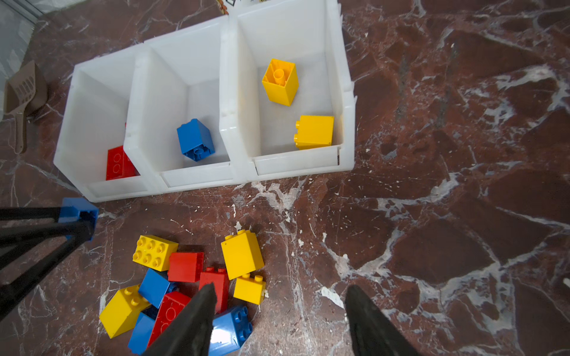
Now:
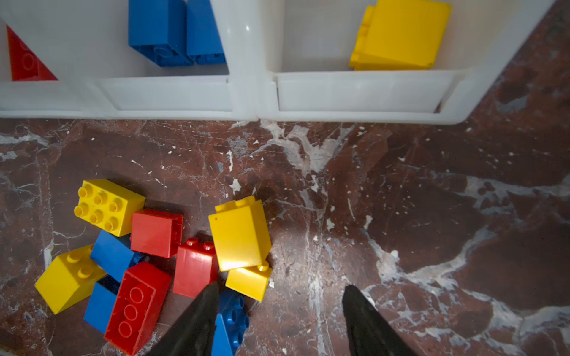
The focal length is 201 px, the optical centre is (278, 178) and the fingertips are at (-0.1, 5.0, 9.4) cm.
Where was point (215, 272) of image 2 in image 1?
[226, 290]
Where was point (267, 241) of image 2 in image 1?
[261, 260]
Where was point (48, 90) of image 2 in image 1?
[130, 181]
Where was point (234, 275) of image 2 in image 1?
[239, 286]
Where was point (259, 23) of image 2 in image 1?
[241, 135]
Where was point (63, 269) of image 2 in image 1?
[122, 299]
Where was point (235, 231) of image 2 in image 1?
[237, 251]
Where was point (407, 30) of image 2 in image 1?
[316, 129]
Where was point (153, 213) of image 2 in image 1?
[184, 251]
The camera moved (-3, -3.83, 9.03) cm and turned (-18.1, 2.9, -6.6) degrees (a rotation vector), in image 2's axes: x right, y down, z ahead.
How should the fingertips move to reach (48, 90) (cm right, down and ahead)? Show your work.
Match in image 1: (130, 181)
Lens distortion: small
Without the rotation = (130, 181) rotated by (18.1, -2.9, 6.6) degrees = (108, 94)
Shift in x = 108 − 48 = 60 px
Pixels from centre = 108 − 278 = -170 px
Depth = (focal length × move right − pixels from centre × move ahead) / shift = (201 × (-3) − (-170) × 9.03) / 60 = (-603 − (-1535.1)) / 60 = 932.1 / 60 = 15.5 cm
Right of the camera ≈ -17.7 cm
Down from the camera ≈ -6.5 cm
From the fingertips = (right, down, depth) − fingertips = (-17.7, -6.5, 15.5) − (-0.1, 5.0, 9.4) = (-17.6, -11.5, 6.1) cm
Between the fingers? no
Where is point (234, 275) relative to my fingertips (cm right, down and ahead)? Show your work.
Match in image 1: (239, 286)
Lens distortion: small
Without the rotation = (239, 286) rotated by (18.1, -2.9, 6.6) degrees = (225, 210)
Shift in y = 210 − 275 = -65 px
Pixels from centre = 210 − 178 = 32 px
Depth = (focal length × move down − pixels from centre × move ahead) / shift = (201 × (-3.83) − 32 × 9.03) / (-65) = (-769.83 − 288.96) / (-65) = -1058.79 / (-65) = 16.3 cm
Right of the camera ≈ -3.5 cm
Down from the camera ≈ 7.3 cm
From the fingertips = (right, down, depth) − fingertips = (-3.5, 7.3, 16.3) − (-0.1, 5.0, 9.4) = (-3.4, 2.3, 6.9) cm
Between the fingers? no
